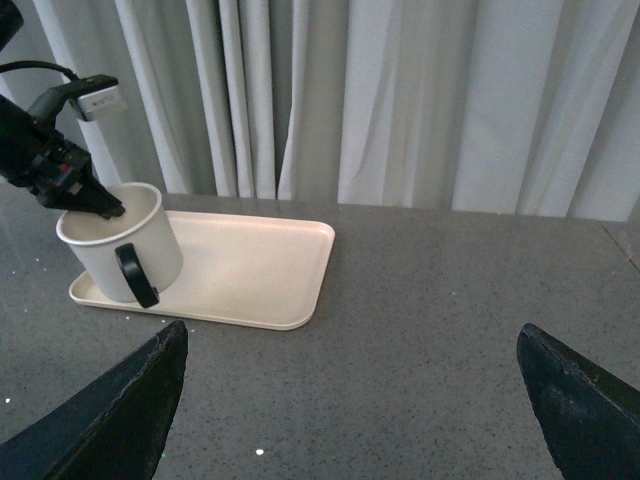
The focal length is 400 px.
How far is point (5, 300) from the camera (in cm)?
48.2
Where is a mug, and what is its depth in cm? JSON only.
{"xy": [130, 254], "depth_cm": 37.5}
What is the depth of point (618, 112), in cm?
53.0
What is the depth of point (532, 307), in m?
0.461
